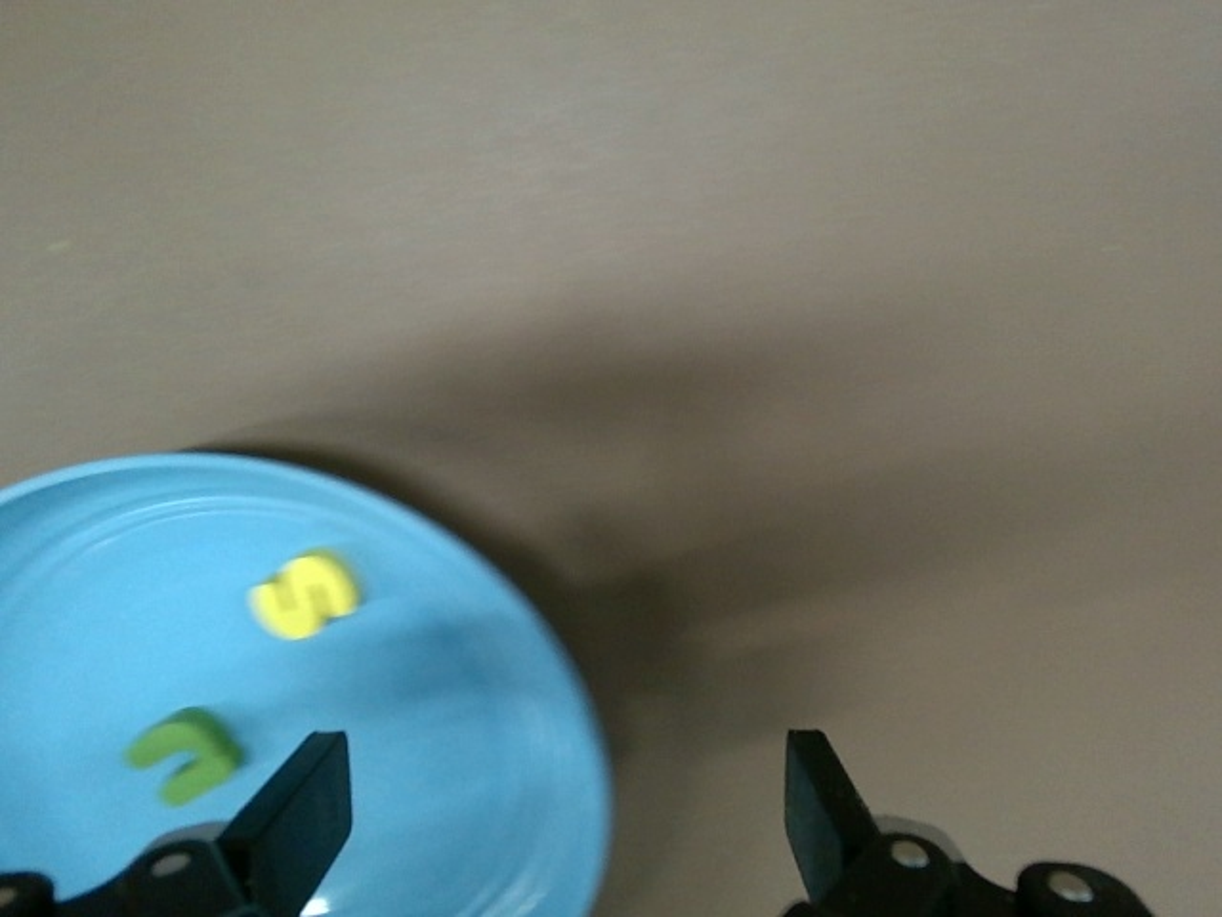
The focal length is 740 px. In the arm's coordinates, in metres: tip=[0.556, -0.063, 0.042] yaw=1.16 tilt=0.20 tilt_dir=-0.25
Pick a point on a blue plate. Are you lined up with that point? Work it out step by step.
Blue plate: pixel (134, 558)
Spot straight below the gripper: (573, 681)
Error right in the picture ≈ -0.115 m
Error up in the picture ≈ 0.029 m
Picture right, in the arm's axes = (cos(yaw), sin(yaw)) = (cos(1.16), sin(1.16)) = (0.399, 0.917)
Picture up, in the arm's axes = (-sin(yaw), cos(yaw)) = (-0.917, 0.399)
Move = error right × picture right + error up × picture up = -0.115 × (0.399, 0.917) + 0.029 × (-0.917, 0.399) = (-0.072, -0.094) m
Goal = tip + move = (0.556, -0.063) + (-0.072, -0.094) = (0.484, -0.157) m
Length of the move = √((-0.072)² + (-0.094)²) = 0.118 m
Lined up (within 0.02 m)? 0.118 ≥ 0.02, so no
